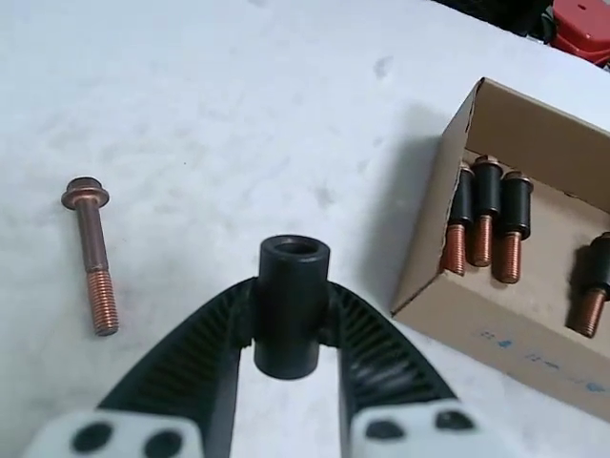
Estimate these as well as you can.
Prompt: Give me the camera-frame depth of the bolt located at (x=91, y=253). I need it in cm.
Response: It's roughly 19.2cm from the lens.

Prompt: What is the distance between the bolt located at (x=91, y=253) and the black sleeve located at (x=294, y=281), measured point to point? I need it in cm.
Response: Roughly 11.9cm in a straight line.

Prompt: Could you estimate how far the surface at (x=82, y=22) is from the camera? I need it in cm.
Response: I'd estimate 30.1cm.

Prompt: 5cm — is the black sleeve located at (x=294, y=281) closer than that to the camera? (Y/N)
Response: N.

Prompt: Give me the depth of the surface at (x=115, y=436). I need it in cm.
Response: The depth is 7.3cm.

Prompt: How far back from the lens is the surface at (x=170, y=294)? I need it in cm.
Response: The surface at (x=170, y=294) sits about 20.1cm away.

